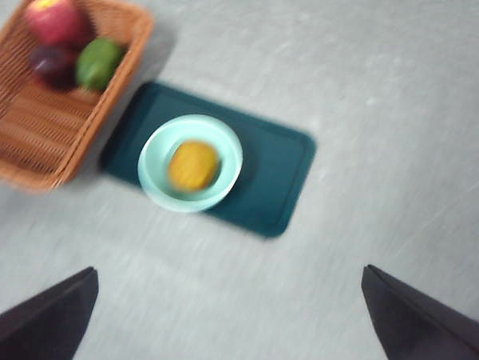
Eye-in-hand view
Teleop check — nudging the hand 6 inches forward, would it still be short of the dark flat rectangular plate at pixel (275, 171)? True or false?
true

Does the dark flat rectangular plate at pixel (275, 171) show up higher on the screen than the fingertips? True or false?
true

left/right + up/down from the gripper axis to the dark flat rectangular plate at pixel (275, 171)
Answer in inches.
right by 2.4 inches and down by 3.1 inches

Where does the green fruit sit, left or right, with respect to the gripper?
left

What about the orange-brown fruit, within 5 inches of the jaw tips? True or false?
false

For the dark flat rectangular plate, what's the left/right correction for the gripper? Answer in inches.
right by 2.4 inches

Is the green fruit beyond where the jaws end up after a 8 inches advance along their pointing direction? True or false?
true

